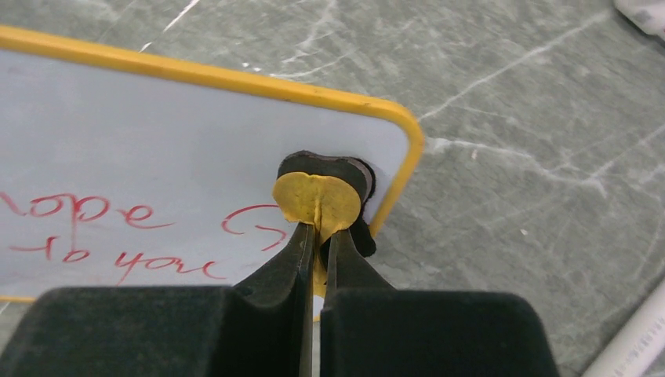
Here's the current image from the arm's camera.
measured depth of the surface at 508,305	0.033 m
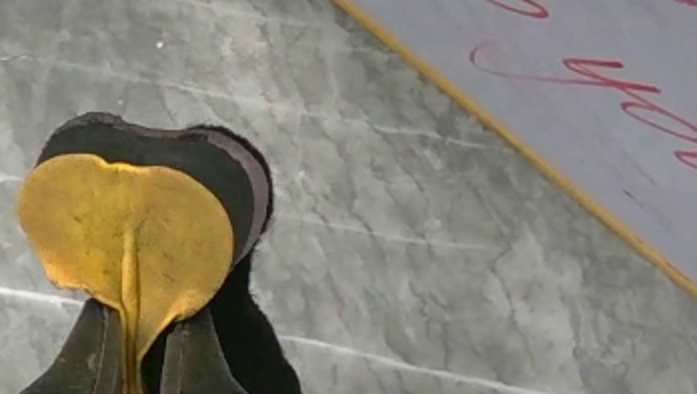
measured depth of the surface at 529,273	0.293 m
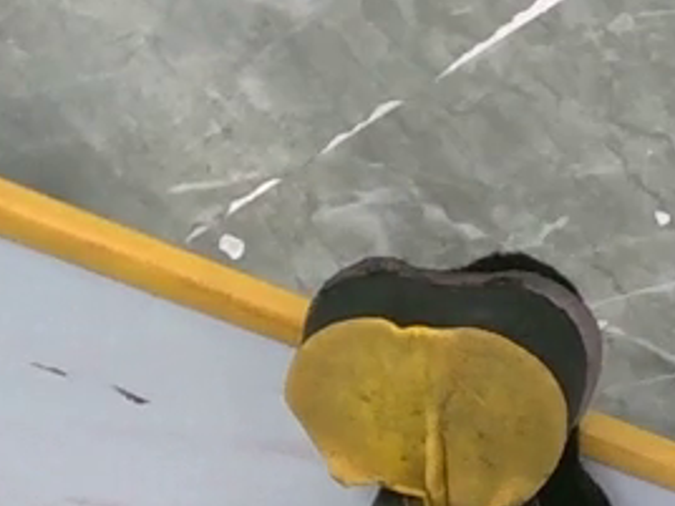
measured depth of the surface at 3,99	0.318 m
